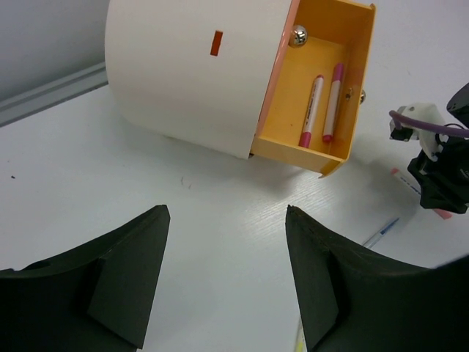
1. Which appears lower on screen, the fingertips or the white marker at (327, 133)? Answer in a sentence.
In the image, the fingertips appear lower than the white marker at (327, 133).
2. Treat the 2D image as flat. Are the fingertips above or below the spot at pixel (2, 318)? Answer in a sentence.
The fingertips appear above the spot at pixel (2, 318) in the 2D image.
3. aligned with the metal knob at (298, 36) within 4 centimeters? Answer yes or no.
no
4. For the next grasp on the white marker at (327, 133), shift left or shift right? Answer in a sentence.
To bring the tool in line with the white marker at (327, 133), nudge it right.
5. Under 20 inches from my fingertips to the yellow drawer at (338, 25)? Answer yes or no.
yes
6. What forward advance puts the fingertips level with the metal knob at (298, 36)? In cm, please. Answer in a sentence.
The fingertips would draw level with the metal knob at (298, 36) after a forward move of 22.2 centimeters.
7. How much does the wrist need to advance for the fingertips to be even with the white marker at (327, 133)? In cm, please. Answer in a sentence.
The approach-axis offset between the TCP and the white marker at (327, 133) is 21.2 centimeters.
